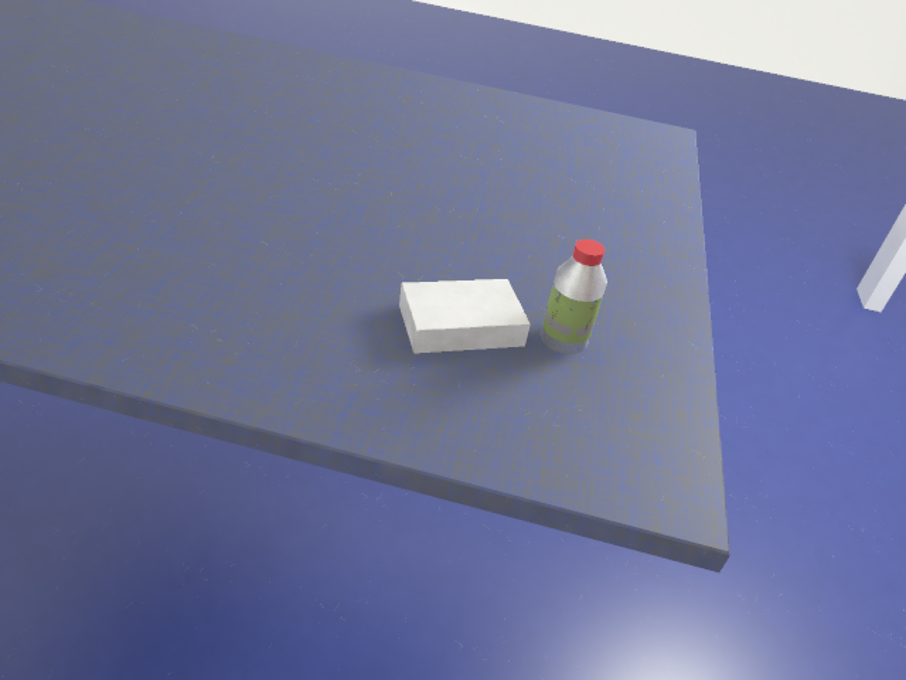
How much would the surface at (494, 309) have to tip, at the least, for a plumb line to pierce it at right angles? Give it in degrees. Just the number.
0
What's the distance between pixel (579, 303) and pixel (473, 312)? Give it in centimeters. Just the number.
11.2
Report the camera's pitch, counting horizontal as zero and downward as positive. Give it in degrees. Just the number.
39
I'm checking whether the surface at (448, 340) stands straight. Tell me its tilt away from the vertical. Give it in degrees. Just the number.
0
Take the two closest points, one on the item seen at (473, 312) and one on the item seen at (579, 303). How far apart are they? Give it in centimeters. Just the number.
2.3
